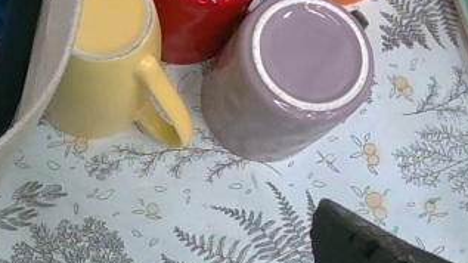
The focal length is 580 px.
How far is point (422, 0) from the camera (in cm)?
45.4
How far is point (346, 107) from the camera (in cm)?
32.3
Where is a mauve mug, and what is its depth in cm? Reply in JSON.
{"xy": [294, 73], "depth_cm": 32.4}
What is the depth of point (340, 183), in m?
0.402
